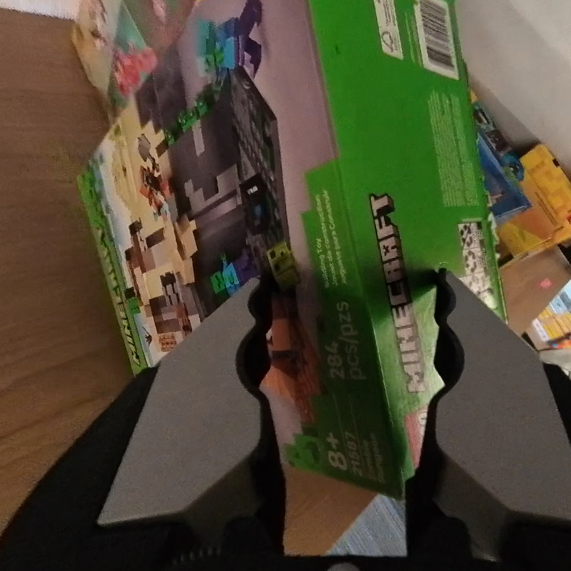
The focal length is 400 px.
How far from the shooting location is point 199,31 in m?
0.17

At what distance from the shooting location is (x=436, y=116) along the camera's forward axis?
6.02 inches

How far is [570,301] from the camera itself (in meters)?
2.67

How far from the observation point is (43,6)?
0.48 metres

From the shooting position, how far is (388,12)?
0.14m

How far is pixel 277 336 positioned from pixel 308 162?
0.07m

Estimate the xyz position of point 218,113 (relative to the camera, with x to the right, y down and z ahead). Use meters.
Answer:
(-0.024, -0.068, 0.172)

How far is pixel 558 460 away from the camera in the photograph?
0.197 feet

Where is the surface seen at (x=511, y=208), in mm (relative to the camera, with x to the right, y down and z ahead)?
(204, -69, 327)

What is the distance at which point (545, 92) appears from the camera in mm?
500

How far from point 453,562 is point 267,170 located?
0.13m

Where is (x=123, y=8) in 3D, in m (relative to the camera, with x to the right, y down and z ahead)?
(-0.122, -0.222, 0.366)

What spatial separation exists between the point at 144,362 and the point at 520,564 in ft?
0.89

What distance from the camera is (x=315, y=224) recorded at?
13.4cm

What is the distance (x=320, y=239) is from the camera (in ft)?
0.44
